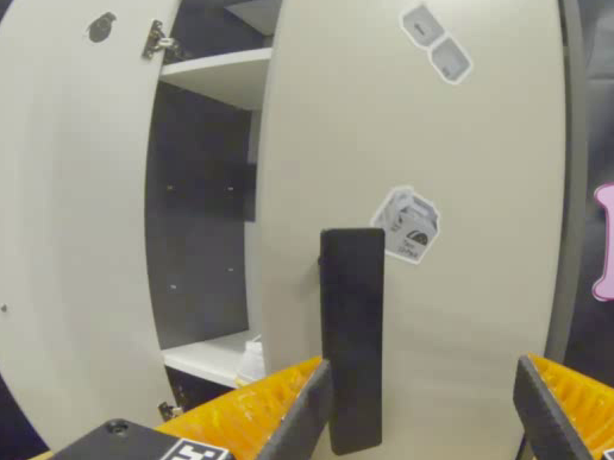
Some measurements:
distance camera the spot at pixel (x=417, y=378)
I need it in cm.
around 31.9 cm

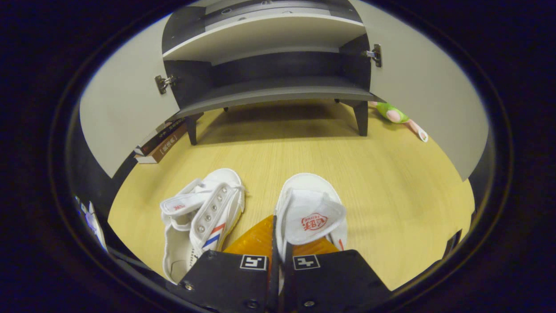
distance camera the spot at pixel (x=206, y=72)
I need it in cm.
around 39.1 cm

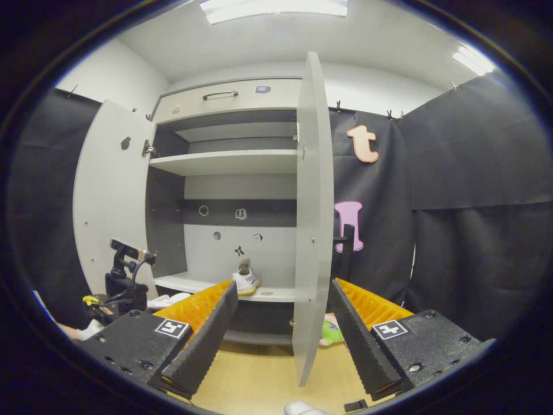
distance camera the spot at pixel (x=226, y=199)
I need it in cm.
around 75.5 cm

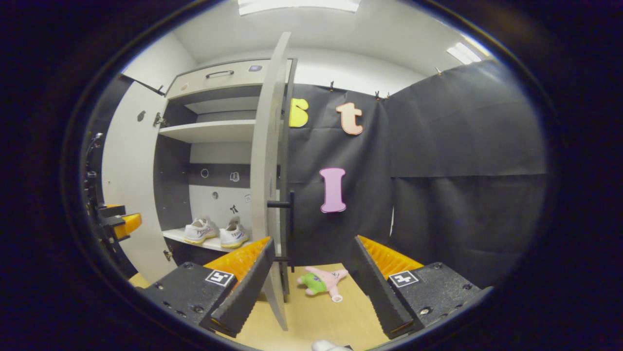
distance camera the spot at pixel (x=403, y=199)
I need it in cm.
around 91.2 cm

